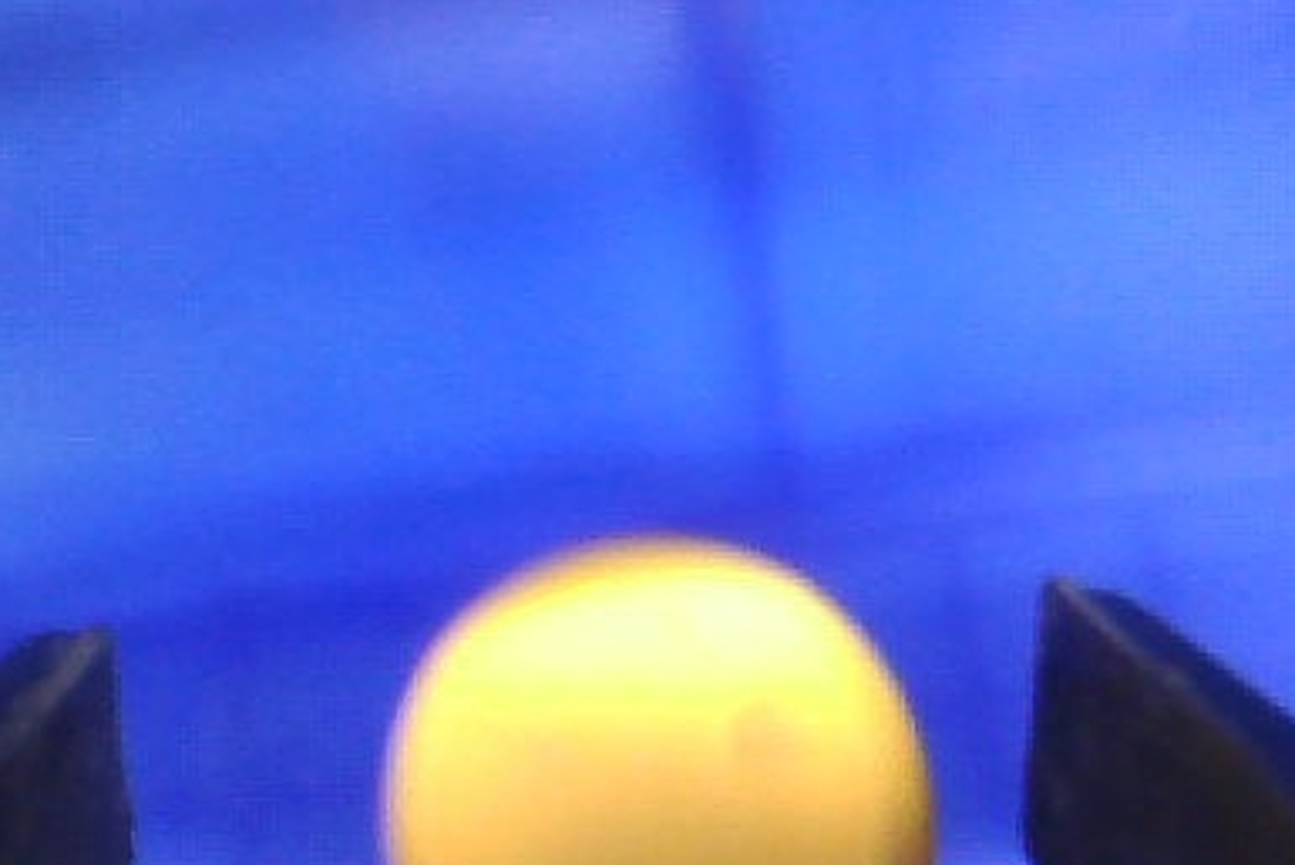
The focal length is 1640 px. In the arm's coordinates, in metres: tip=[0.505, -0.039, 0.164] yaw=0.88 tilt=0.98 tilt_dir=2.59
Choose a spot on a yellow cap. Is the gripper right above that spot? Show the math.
Yellow cap: pixel (660, 833)
Spot straight below the gripper: (574, 733)
Error right in the image ≈ 0.006 m
Error up in the image ≈ -0.009 m
Image right, in the arm's axes = (cos(yaw), sin(yaw)) = (cos(0.88), sin(0.88)) = (0.637, 0.771)
Image up, in the arm's axes = (-sin(yaw), cos(yaw)) = (-0.771, 0.637)
Move = error right · image right + error up · image up = 0.006 · (0.637, 0.771) + (-0.009) · (-0.771, 0.637) = (0.011, -0.001) m
New position = tip + move = (0.505, -0.039) + (0.011, -0.001) = (0.516, -0.040) m
Distance to move = √(0.011² + (-0.001)²) = 0.011 m
Lined up (within 0.02 m)? 0.011 < 0.02, so yes
